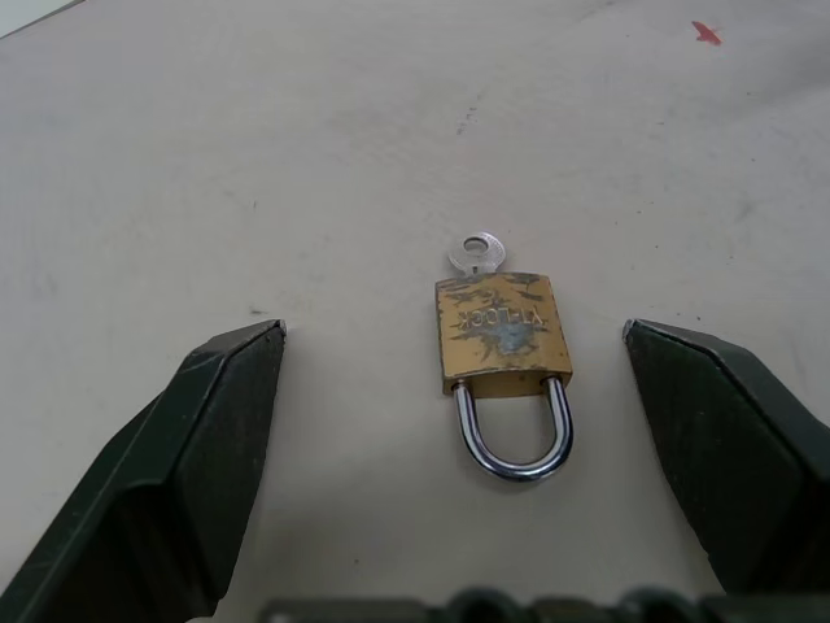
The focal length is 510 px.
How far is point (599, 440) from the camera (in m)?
0.092
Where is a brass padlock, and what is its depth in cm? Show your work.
Position in the image: (499, 330)
Edges: (441, 362), (566, 350)
Size in pixels = √((566 − 441)² + (362 − 350)²) = 126 px
Real size ≈ 2.3 cm
Distance from the camera = focal length × real size / size in pixels = 510 × 2.3 / 126 = 9.3 cm
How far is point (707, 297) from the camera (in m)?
0.110
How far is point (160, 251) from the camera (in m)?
0.120
